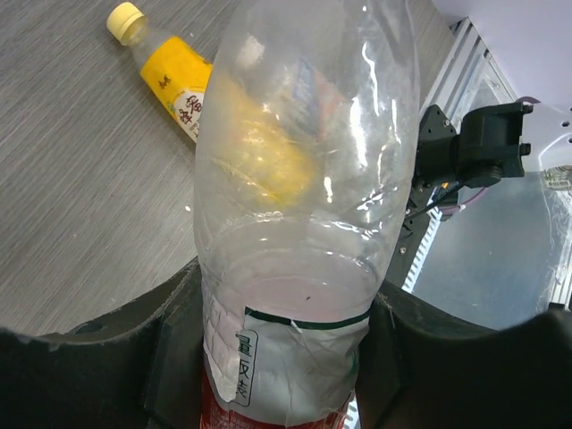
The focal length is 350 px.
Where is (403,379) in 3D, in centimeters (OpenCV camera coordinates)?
(2.4, 3.3, 7.0)

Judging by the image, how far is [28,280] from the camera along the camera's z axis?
264 millimetres

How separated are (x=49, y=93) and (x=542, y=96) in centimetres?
78.5

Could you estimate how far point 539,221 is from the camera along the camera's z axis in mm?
715

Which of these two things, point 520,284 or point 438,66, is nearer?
point 438,66

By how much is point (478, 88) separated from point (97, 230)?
646 millimetres

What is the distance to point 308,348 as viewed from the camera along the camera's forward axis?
8.6 cm

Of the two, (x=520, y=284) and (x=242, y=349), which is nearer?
(x=242, y=349)

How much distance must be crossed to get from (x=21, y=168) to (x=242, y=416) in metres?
0.274

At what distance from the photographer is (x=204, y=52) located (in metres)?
0.350

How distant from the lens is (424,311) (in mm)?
84

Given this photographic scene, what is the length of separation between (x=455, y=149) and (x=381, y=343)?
1.378 ft

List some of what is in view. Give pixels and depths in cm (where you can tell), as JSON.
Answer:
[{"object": "yellow bottle", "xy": [180, 85], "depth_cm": 28.6}, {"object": "clear bottle", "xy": [304, 224]}]

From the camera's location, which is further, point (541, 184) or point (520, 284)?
point (541, 184)

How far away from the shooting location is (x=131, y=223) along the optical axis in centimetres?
30.6

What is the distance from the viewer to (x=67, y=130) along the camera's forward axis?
283 millimetres

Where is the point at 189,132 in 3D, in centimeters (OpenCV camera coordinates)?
(-8.5, -7.4, 30.8)

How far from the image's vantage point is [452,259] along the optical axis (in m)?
0.549
